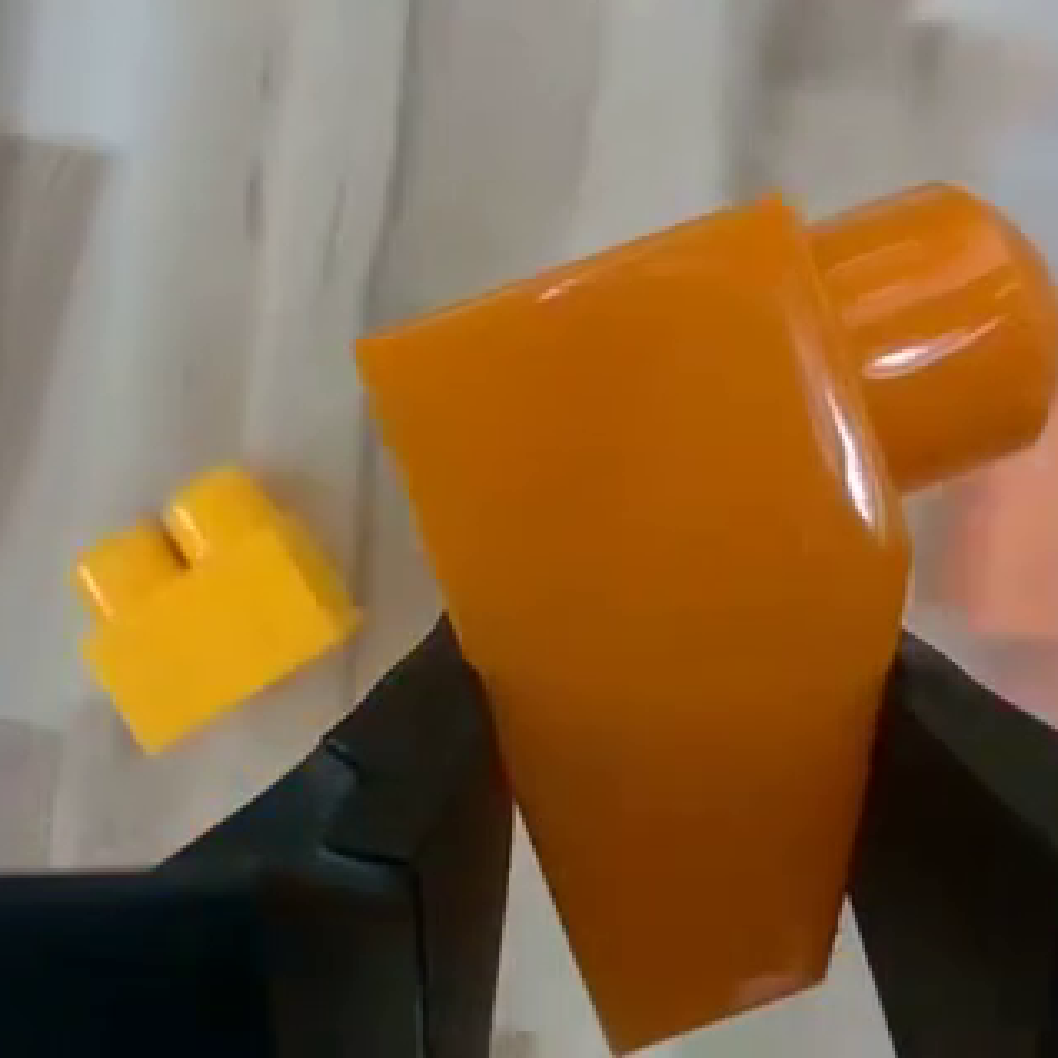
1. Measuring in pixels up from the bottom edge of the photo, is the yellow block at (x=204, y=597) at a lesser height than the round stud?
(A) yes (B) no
A
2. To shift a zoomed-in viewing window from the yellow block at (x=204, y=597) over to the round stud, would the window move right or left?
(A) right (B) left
A
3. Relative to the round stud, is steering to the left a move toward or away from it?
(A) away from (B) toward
A
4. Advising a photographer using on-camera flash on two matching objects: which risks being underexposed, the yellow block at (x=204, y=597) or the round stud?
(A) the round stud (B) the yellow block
B
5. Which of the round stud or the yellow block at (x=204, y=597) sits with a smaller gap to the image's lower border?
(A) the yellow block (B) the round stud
A
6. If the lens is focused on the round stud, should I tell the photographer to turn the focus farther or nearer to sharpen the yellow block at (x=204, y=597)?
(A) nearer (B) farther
B
